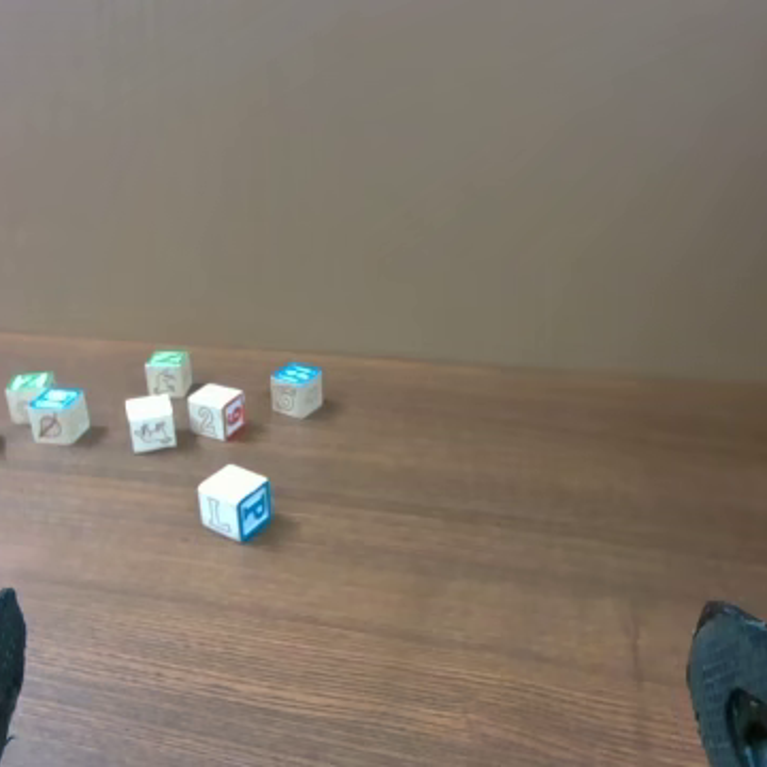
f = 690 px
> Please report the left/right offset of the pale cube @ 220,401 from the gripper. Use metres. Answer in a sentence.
I need to move sideways to line up with the pale cube @ 220,401, and the move is 0.103 meters left.
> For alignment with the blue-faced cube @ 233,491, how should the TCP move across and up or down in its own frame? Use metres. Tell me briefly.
Go 0.074 meters left and 0.152 meters down.
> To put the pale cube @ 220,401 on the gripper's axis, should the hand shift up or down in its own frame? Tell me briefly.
Shift down.
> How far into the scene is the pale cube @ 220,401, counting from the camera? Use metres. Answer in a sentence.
The range from the camera to the pale cube @ 220,401 is 0.503 meters.
